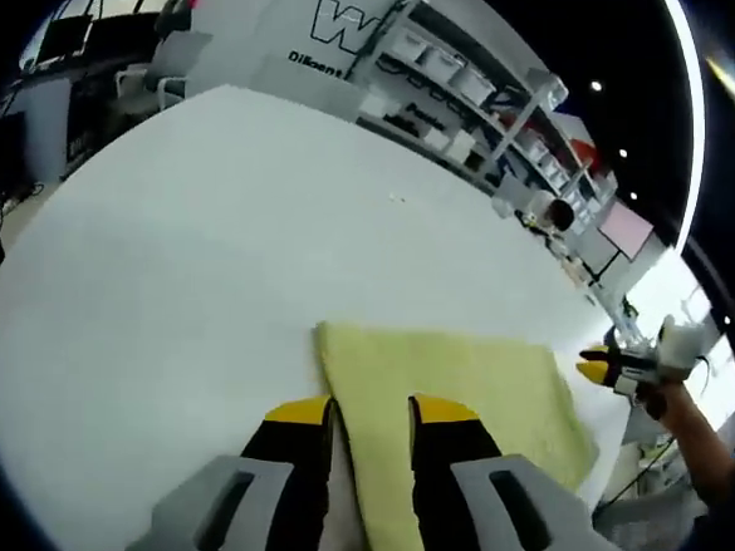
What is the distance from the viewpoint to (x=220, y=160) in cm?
28.6

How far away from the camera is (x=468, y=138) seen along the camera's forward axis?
2189mm

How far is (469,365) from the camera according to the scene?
23.2cm

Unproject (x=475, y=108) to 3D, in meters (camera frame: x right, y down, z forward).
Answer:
(0.917, -1.435, 1.819)

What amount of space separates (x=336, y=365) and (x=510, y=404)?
186mm

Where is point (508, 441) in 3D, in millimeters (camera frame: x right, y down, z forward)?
(127, 150, 182)

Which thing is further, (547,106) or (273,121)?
(547,106)

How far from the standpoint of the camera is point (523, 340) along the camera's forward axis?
0.328m

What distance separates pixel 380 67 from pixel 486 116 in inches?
42.99

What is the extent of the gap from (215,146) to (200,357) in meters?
0.317

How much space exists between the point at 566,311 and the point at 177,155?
2.895 feet

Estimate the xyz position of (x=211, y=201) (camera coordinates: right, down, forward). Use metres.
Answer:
(-0.155, -0.074, 0.225)

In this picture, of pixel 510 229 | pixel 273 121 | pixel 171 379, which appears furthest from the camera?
pixel 510 229

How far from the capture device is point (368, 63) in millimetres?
1464

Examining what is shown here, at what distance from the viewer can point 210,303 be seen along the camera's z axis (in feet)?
0.514

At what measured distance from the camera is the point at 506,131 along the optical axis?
2065 millimetres

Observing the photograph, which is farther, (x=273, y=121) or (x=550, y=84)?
(x=550, y=84)

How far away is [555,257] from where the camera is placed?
1.205 meters

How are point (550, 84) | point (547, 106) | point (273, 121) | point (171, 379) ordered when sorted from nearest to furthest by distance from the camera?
point (171, 379)
point (273, 121)
point (550, 84)
point (547, 106)

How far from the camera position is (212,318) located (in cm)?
15.1

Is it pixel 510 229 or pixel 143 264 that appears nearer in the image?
pixel 143 264

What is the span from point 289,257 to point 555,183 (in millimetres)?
3774

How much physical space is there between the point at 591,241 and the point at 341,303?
526.7cm
